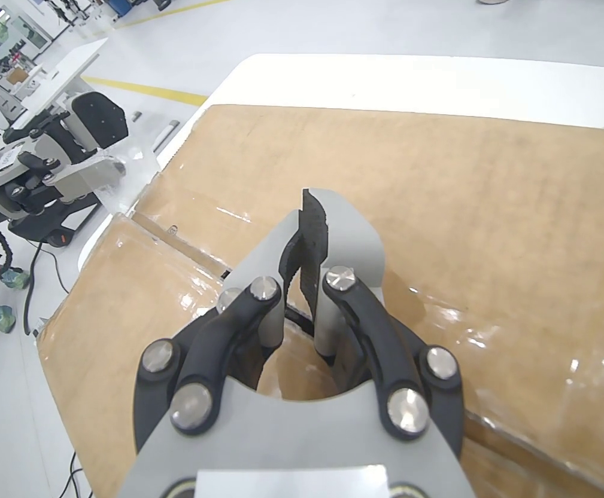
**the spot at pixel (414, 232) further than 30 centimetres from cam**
No

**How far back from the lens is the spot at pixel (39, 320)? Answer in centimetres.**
I'd say 165 centimetres.

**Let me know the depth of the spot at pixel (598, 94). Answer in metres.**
About 0.24 metres.

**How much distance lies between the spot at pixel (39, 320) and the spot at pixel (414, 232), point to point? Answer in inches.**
Just about 88 inches.

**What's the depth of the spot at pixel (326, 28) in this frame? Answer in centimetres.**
I'd estimate 169 centimetres.

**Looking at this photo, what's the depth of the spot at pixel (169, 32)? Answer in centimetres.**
I'd say 301 centimetres.

